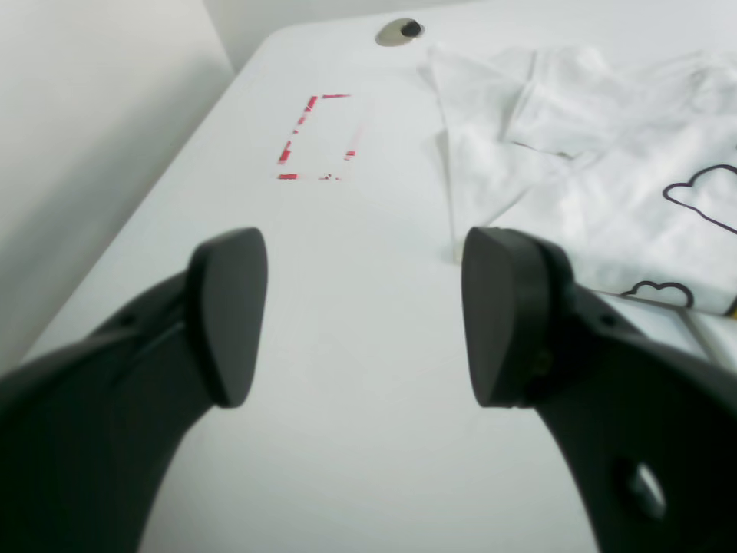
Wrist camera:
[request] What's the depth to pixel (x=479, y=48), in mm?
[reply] 501 millimetres.
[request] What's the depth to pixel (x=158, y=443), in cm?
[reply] 7.9 centimetres.
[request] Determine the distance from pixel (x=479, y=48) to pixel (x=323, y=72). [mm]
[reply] 205 millimetres.
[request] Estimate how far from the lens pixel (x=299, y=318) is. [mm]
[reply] 309 millimetres.
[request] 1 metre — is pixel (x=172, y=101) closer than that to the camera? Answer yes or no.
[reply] Yes.
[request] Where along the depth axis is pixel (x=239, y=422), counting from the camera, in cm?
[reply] 26.9 centimetres.
